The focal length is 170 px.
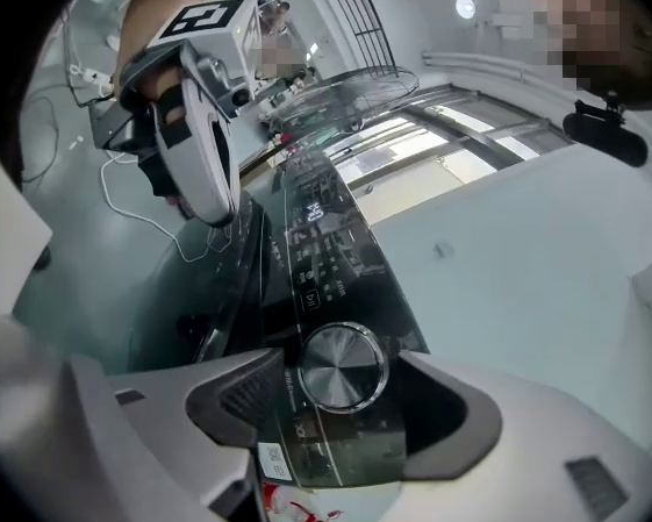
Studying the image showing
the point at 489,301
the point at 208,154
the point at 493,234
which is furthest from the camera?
the point at 493,234

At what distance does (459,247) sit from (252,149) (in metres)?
2.731

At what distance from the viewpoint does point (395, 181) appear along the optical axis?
179.7cm

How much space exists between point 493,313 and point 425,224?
2.115 ft

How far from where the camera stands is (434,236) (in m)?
0.948

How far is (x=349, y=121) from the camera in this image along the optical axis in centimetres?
79.9

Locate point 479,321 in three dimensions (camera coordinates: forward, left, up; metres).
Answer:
(0.636, -0.724, -0.285)

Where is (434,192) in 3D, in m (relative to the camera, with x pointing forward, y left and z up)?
(1.513, -1.063, 0.695)

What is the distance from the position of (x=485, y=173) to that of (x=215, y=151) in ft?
7.589

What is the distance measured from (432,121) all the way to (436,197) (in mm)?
2115

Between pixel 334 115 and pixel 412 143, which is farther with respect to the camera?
pixel 412 143

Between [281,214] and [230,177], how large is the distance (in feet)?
0.379

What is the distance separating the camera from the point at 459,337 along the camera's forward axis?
0.651 metres

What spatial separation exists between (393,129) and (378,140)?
362 mm

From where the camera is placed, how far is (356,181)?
79.75 inches

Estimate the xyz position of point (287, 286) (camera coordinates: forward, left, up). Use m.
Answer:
(0.182, 0.040, -0.027)

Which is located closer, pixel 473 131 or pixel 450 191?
pixel 450 191

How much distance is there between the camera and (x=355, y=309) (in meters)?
0.138

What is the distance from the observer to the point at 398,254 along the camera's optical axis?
100.8cm

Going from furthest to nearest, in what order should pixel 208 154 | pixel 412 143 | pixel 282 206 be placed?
pixel 412 143
pixel 282 206
pixel 208 154

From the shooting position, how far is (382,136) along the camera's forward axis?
231.3 cm

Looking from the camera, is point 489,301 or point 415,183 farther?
point 415,183

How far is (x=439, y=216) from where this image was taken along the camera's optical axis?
99.0cm
